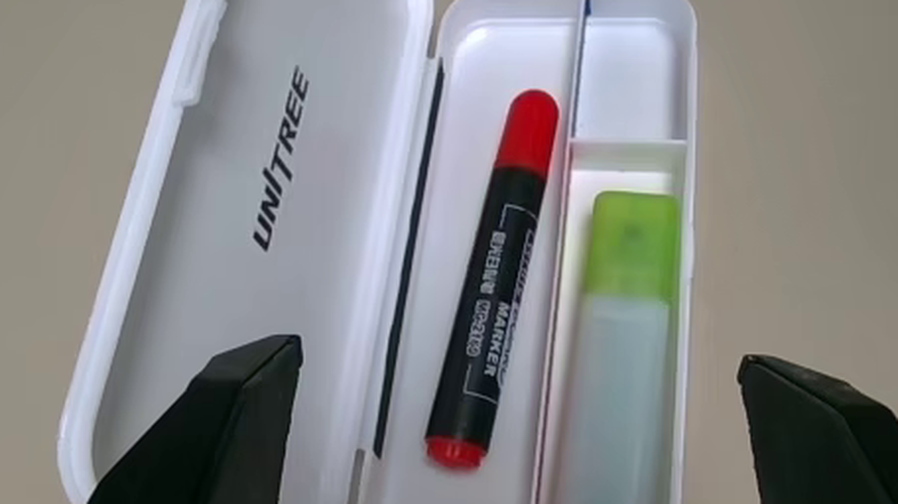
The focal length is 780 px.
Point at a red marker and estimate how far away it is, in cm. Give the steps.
Pixel: (473, 375)
Edges: (468, 273), (523, 287)
Size in pixels = √((523 − 468)² + (287 − 273)²) = 57 px
True size ≈ 1.7 cm
Distance = focal length × true size / size in pixels = 780 × 1.7 / 57 = 23.3 cm
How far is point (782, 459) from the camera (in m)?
0.106
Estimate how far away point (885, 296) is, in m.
0.226
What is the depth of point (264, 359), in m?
0.109
